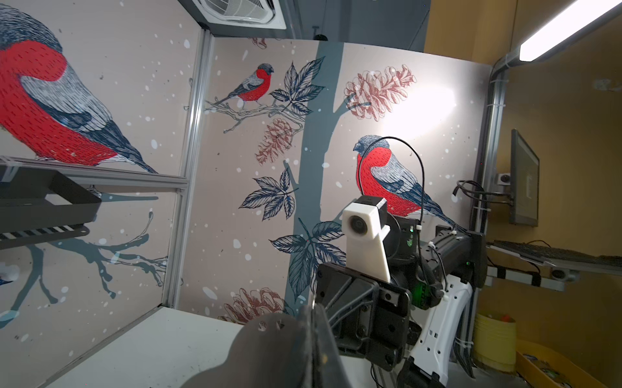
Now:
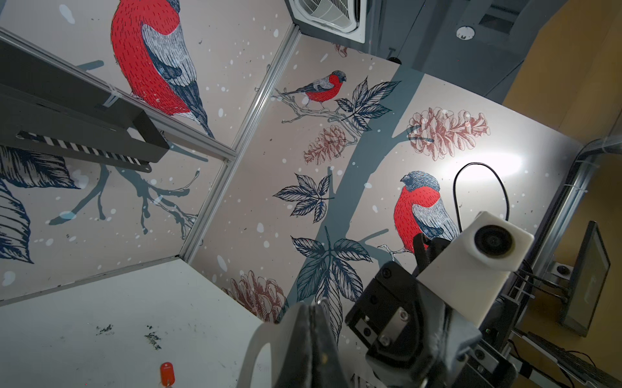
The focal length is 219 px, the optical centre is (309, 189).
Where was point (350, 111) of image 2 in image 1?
[287, 99]
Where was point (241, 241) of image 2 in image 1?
[222, 263]
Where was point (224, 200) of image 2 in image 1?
[190, 230]
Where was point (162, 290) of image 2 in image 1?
[153, 346]
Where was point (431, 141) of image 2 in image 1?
[369, 104]
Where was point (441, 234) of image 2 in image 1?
[402, 185]
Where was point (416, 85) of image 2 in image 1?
[340, 56]
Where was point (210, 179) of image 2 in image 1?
[168, 216]
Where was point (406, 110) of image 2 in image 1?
[338, 83]
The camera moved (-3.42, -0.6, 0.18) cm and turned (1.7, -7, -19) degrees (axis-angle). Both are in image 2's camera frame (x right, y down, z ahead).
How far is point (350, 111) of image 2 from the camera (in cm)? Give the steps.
Match in image 1: (287, 99)
Lens distortion: small, but non-square pixels can throw off triangulation
Depth by eye ≈ 77.2 cm
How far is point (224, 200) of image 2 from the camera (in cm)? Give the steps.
Match in image 1: (190, 230)
Lens distortion: small
With the camera's turn undone = (190, 230) rotated by (-1.7, 7, 19) degrees = (215, 199)
Shift in x = 215 − 224 = -9 px, too small to triangulate
Depth by eye ≈ 86.7 cm
